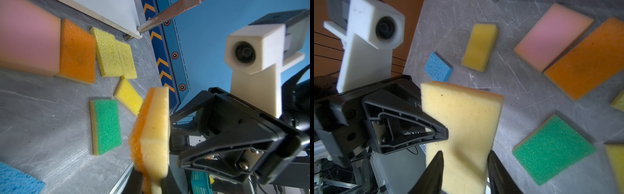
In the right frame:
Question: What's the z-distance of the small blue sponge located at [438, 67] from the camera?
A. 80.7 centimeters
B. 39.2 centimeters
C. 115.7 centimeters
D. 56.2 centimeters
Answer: B.

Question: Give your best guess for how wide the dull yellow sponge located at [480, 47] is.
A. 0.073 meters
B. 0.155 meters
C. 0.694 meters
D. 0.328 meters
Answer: A.

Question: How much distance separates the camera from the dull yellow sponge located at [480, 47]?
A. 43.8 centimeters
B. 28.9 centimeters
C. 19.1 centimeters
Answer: B.

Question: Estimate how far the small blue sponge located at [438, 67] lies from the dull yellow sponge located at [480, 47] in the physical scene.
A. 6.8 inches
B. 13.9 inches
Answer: A.

